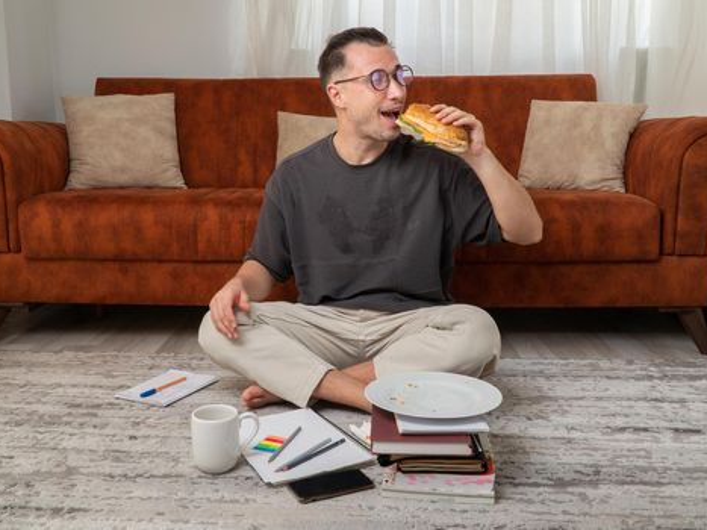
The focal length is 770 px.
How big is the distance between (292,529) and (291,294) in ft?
4.09

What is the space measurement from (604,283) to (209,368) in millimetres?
1244

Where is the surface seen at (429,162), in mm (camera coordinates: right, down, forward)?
(189, -255, 1925)

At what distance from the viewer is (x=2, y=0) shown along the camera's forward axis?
9.82 ft

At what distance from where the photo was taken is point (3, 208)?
7.94ft

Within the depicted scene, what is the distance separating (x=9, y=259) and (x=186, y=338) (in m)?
0.62

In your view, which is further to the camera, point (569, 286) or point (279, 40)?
point (279, 40)

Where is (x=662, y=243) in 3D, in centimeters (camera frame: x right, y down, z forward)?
(95, -7, 240)

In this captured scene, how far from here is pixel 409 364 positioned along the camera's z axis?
1779 mm

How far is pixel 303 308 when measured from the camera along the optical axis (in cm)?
196

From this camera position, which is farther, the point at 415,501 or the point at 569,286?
the point at 569,286

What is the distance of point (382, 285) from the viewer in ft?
6.33

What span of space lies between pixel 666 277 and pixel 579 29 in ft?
4.60

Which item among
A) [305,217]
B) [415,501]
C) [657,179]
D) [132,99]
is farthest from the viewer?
[132,99]

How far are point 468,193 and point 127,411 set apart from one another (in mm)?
995

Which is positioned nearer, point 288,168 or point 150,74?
point 288,168

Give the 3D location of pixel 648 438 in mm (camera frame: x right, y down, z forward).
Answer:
(651, 383, 1712)

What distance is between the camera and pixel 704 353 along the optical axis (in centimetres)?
237

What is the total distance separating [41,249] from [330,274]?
1.05 m

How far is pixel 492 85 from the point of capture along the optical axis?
300 cm

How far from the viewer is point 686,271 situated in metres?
2.38

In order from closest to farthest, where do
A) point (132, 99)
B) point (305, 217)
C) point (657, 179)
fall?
point (305, 217) → point (657, 179) → point (132, 99)

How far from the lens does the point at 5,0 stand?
3.05m
